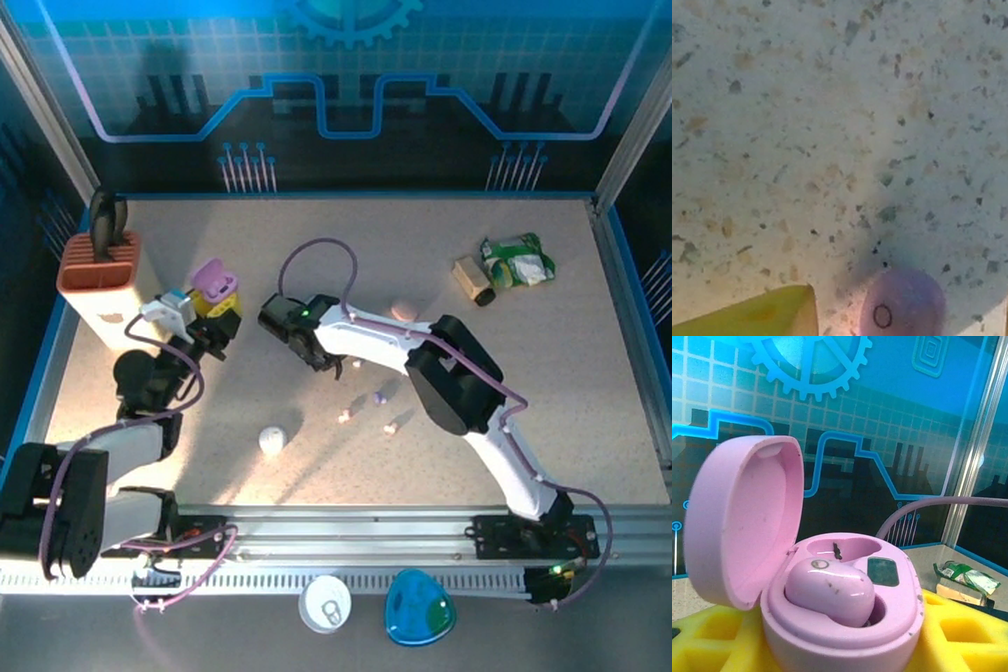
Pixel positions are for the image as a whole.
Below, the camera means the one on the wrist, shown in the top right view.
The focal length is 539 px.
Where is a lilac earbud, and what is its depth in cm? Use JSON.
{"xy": [901, 331], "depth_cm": 9.5}
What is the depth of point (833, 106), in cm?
9.8
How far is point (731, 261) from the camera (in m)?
0.093
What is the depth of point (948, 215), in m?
0.111
